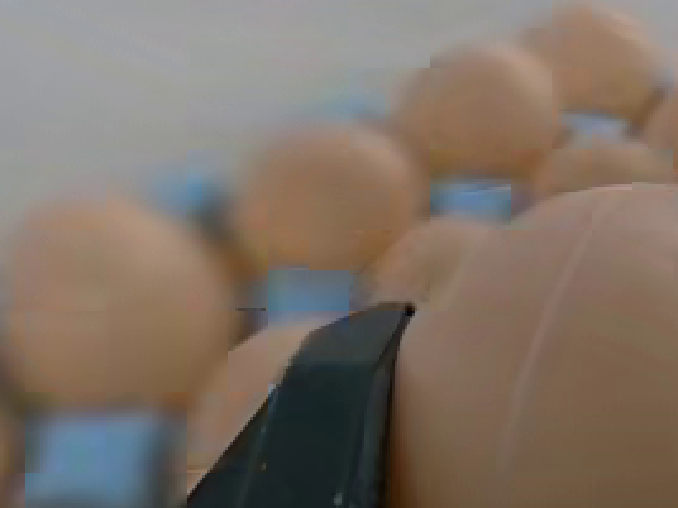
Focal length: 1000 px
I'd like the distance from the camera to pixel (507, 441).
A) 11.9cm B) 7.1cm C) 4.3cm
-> B) 7.1cm
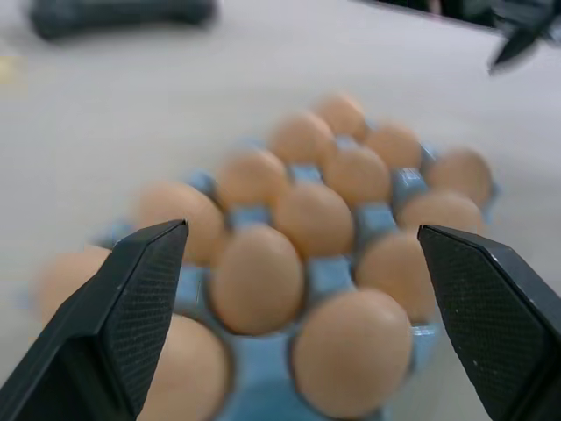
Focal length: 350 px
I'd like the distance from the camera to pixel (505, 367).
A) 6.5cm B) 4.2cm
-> A) 6.5cm
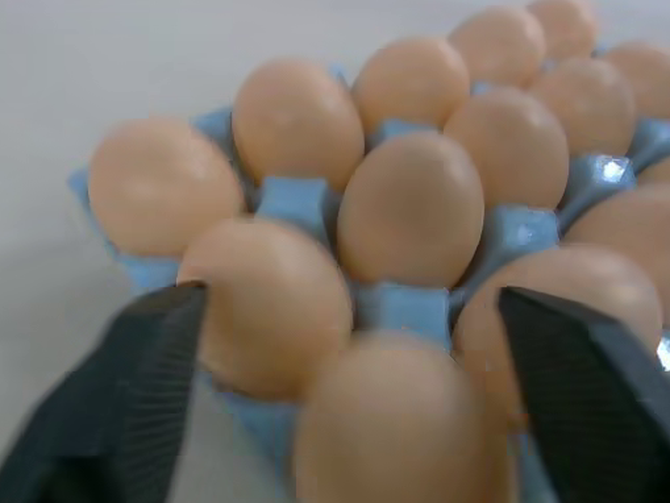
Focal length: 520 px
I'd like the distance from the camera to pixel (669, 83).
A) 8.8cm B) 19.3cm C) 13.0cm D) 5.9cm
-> B) 19.3cm
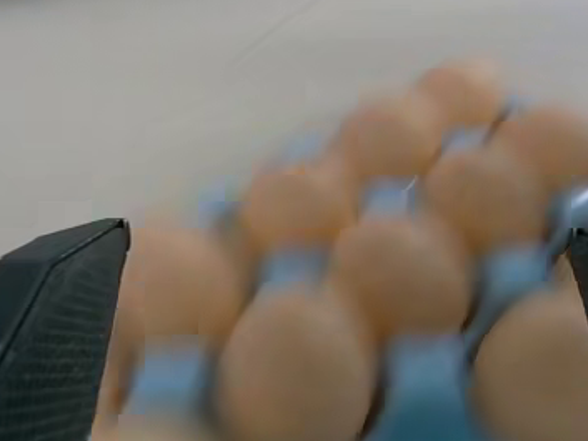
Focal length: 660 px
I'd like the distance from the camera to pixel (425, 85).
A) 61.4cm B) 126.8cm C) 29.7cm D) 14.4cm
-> C) 29.7cm
